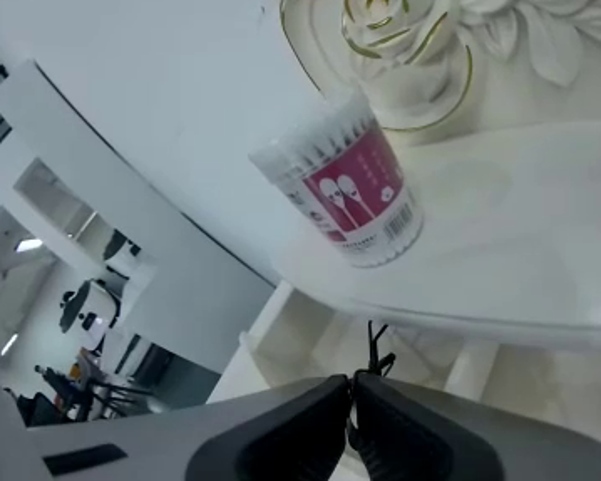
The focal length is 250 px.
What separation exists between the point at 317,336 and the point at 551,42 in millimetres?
256

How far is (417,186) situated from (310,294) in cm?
9.3

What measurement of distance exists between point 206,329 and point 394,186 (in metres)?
1.48

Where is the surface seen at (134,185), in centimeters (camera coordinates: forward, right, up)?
(110.7, -77.2, 25.2)

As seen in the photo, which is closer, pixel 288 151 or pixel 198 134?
pixel 288 151

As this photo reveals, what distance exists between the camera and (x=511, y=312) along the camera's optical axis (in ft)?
0.22

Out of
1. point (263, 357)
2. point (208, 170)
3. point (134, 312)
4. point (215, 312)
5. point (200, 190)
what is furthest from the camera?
point (215, 312)

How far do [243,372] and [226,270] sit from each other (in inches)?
45.44

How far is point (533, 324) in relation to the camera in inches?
2.34

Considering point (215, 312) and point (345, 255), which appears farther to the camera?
point (215, 312)

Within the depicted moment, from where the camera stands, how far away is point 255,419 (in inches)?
2.67

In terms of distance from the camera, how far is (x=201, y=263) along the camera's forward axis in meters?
1.32

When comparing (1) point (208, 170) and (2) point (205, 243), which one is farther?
(2) point (205, 243)

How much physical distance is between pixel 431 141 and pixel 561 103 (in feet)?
0.29

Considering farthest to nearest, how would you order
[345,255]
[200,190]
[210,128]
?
[200,190] > [210,128] > [345,255]

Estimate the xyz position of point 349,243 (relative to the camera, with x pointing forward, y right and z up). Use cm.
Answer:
(11.7, 2.3, -0.2)

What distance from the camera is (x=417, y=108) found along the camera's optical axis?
0.14 m

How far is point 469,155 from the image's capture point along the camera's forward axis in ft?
0.42

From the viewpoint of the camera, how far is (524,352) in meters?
0.11

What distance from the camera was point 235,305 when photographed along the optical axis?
144.4 centimetres

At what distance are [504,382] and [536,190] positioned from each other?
119 millimetres

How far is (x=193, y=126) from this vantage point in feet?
1.47

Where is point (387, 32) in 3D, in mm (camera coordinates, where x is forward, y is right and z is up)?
(107, 40, 111)
